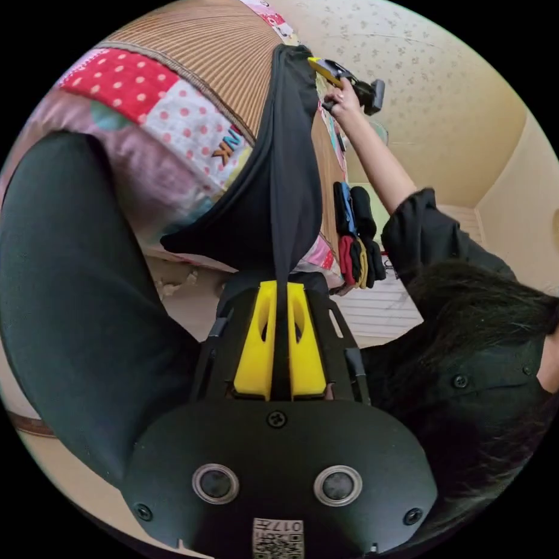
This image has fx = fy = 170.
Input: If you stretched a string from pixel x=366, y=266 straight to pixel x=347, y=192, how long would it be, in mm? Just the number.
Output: 373
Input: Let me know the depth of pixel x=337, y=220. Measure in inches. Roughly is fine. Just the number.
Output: 28
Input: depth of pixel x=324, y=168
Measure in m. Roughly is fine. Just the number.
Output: 0.58
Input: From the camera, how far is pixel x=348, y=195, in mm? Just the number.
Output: 733
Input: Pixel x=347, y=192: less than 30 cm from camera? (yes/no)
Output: no
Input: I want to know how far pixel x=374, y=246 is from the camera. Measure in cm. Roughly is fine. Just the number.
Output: 76
